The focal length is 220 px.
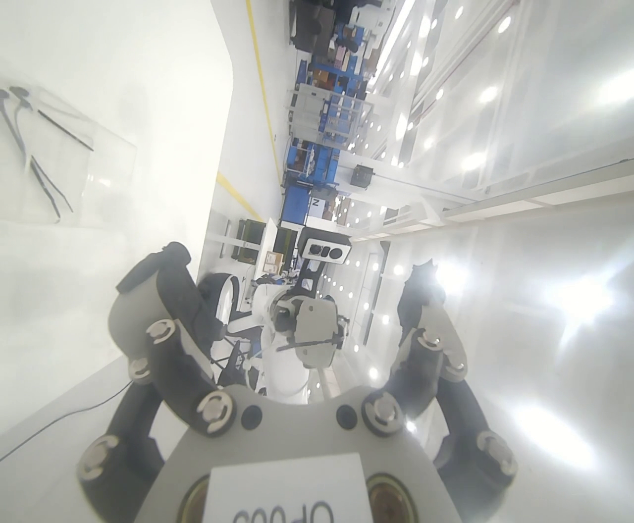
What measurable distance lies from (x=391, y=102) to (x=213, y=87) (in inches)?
264.23

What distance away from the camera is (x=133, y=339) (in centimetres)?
7.1

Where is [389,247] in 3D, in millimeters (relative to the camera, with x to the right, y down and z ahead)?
(2514, -369, 6550)

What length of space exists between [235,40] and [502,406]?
18.879ft

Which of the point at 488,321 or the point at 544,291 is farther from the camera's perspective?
the point at 488,321

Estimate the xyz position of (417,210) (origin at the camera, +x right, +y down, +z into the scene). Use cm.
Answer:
(278.3, -121.6, 547.0)

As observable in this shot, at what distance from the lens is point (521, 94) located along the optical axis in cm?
381.0

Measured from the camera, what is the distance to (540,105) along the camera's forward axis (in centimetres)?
355.6

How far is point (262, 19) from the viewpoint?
2187mm

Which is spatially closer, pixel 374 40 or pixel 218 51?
pixel 218 51

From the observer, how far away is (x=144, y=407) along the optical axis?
6.9 centimetres

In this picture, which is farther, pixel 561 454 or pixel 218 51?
pixel 561 454

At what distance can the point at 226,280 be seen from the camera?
2350mm

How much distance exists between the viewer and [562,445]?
286.2 cm

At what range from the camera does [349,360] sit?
21.573 ft

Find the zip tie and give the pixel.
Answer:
(307,343)

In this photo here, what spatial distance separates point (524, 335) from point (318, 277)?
189.50 inches

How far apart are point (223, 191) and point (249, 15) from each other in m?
1.48
